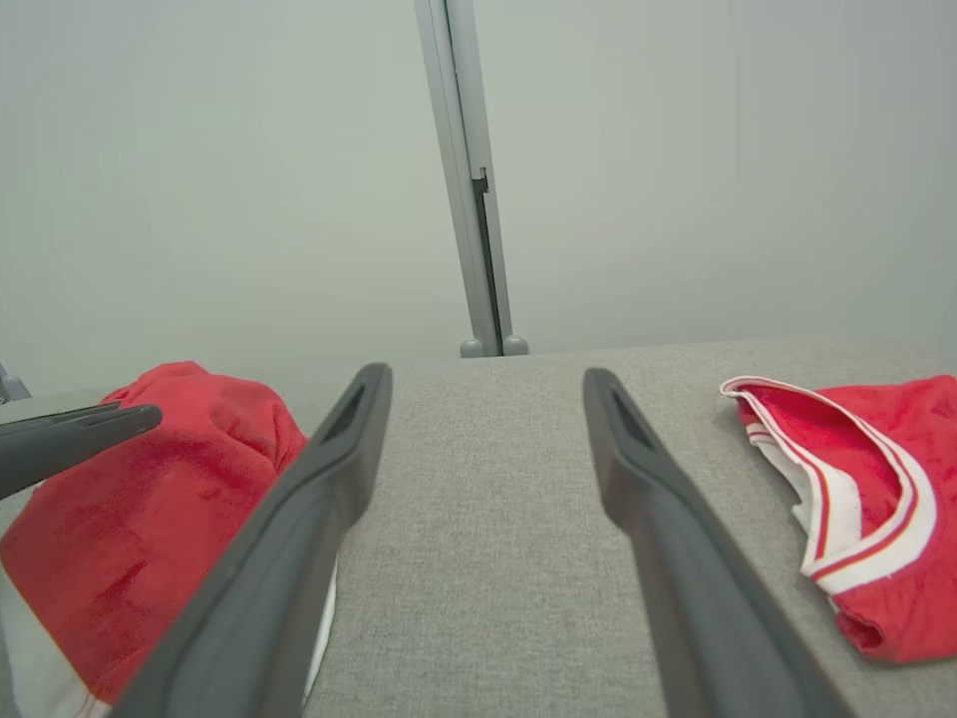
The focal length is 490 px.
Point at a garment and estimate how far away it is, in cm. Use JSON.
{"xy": [157, 479], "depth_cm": 21.8}
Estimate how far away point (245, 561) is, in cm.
6.3
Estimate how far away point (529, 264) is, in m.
0.71
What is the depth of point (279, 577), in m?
0.06
